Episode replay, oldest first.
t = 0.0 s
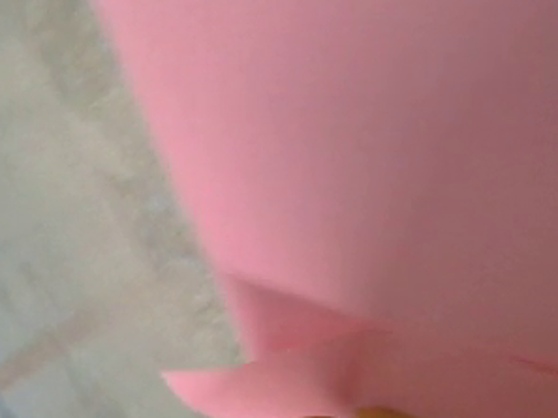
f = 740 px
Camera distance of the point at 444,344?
3.0 in
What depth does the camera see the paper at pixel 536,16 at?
1.9 in
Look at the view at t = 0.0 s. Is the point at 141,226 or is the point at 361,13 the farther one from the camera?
The point at 141,226
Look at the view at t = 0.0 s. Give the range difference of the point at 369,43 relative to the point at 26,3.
-2.5 in
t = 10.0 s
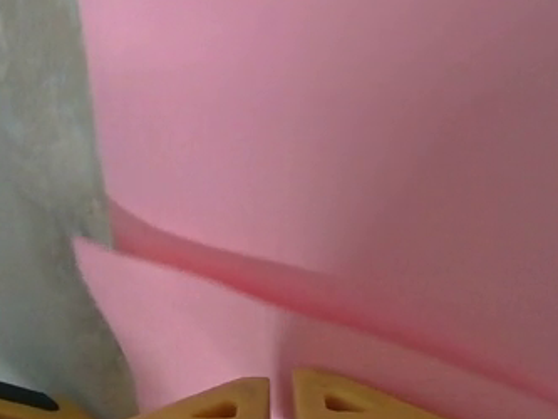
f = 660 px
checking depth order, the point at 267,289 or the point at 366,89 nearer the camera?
The point at 366,89
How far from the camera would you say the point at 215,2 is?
3.5 in
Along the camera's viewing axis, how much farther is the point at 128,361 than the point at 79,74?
0.9 in
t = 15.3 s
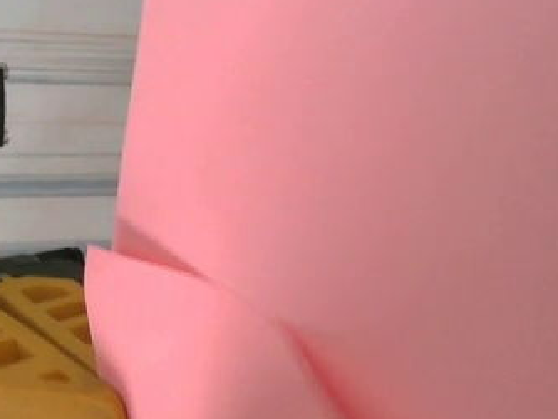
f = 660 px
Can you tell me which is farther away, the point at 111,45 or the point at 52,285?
The point at 111,45
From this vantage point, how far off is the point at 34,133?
25.4 in
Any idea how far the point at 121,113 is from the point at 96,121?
1.1 in
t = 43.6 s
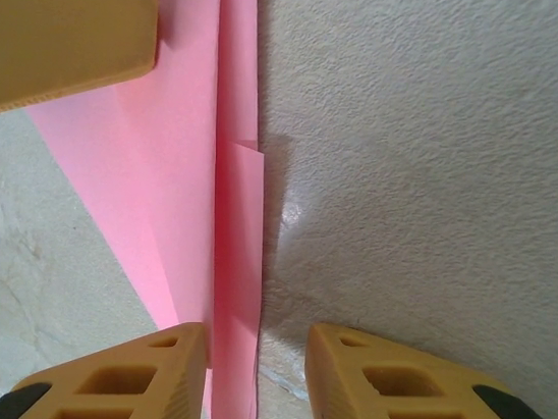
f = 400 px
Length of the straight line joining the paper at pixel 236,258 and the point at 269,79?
1.6 in
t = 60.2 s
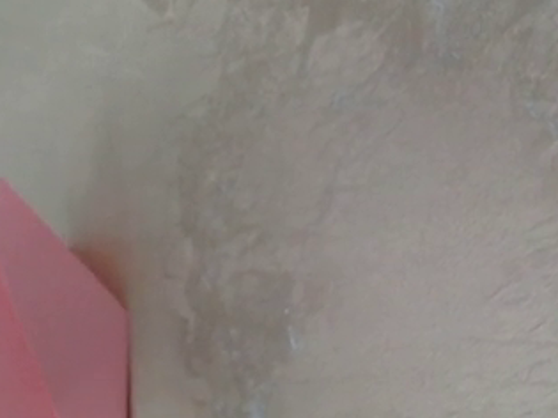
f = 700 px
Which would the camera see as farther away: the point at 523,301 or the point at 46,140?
The point at 46,140
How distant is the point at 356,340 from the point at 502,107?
4.0 in
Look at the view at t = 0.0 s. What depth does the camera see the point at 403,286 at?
3.0 in
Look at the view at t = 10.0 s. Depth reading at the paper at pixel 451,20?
2.7 in
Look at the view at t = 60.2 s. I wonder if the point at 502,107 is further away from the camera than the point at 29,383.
No
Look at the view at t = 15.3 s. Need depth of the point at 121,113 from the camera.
26.5 in
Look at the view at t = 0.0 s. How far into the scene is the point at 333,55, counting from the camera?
2.7 in
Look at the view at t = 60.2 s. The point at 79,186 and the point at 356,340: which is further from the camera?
The point at 79,186
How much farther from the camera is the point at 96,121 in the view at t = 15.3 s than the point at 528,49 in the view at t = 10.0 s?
23.6 in
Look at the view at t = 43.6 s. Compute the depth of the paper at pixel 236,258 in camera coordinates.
3.8 in
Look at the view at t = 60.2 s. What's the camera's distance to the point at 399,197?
9.9 in
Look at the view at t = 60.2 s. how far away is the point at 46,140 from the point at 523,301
13.9 in
